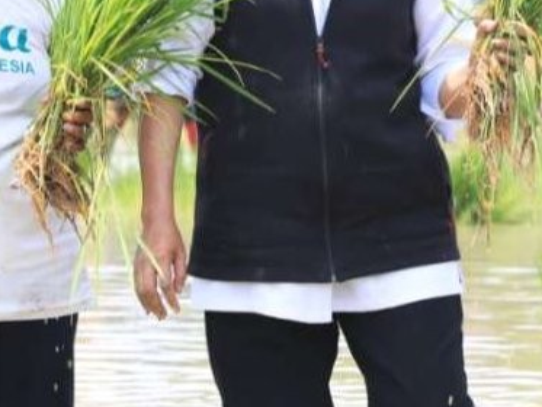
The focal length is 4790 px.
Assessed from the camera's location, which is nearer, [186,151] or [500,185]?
[500,185]

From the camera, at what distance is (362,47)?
360 inches

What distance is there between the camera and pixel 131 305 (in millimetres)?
18033

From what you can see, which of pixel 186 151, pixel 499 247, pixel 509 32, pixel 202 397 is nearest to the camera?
pixel 509 32

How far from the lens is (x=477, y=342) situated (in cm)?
1663

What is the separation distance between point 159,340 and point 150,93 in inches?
293

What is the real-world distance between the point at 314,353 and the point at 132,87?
0.81 metres

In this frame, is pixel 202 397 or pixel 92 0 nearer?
pixel 92 0

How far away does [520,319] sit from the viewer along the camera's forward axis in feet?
57.7

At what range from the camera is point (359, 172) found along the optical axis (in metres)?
9.14

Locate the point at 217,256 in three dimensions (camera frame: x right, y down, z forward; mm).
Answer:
(-104, 102, 9238)

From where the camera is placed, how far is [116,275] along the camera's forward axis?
19661 mm

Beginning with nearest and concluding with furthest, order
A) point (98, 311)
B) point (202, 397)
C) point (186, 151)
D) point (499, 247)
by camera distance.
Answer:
1. point (202, 397)
2. point (98, 311)
3. point (499, 247)
4. point (186, 151)

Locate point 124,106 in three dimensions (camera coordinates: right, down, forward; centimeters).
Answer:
(-28, -18, 899)

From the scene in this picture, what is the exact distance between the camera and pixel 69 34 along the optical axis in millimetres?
8795

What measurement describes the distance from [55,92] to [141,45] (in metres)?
0.19

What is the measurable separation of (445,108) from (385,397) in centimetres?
58

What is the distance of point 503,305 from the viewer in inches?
718

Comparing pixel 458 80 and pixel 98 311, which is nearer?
pixel 458 80

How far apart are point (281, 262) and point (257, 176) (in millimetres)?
175

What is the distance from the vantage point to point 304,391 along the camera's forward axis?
9.28 metres

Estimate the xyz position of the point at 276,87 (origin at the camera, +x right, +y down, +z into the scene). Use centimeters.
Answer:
(1, -22, 912)

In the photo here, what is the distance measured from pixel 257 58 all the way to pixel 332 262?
1.35 ft
